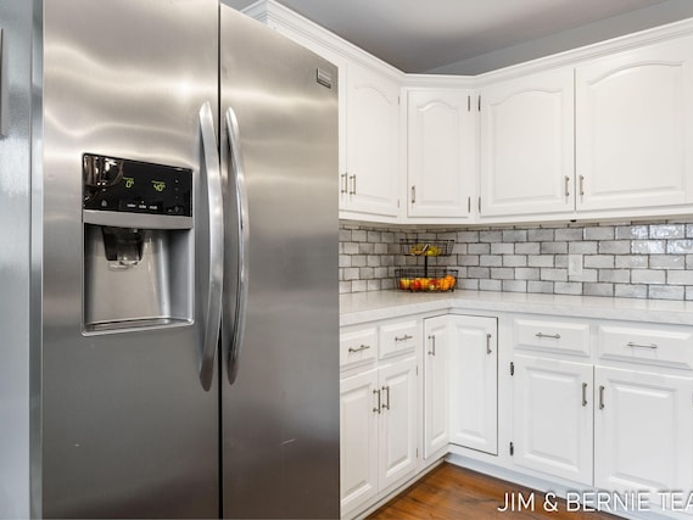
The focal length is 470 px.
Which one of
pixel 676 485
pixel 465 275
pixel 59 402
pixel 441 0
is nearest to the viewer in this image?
pixel 59 402

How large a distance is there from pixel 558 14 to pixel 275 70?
79.9 inches

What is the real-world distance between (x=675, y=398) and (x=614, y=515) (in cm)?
62

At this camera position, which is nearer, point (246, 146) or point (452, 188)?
point (246, 146)

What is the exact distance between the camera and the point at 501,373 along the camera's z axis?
2.40m

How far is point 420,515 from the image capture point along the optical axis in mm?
2115

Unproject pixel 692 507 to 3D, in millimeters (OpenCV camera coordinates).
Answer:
(1388, 993, 1907)

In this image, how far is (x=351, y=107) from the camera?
2292 millimetres

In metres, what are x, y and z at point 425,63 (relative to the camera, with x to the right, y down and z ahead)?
(0.54, -1.33, 3.20)

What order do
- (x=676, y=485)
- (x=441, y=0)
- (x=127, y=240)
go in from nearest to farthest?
1. (x=127, y=240)
2. (x=676, y=485)
3. (x=441, y=0)

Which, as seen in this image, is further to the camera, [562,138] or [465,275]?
[465,275]

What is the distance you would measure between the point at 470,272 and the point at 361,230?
81 centimetres

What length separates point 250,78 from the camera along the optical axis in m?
1.19

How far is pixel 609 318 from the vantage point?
2092 millimetres

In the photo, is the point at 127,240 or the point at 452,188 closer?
the point at 127,240

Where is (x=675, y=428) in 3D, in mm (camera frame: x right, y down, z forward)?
(1344, 687, 1940)

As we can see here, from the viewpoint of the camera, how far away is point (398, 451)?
218cm

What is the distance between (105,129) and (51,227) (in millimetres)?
216

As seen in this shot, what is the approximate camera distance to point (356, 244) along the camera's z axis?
9.44 ft

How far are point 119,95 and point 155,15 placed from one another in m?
0.21

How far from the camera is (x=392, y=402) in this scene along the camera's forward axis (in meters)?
2.14

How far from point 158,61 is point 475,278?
2.52 metres

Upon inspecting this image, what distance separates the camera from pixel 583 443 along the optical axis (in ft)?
7.09
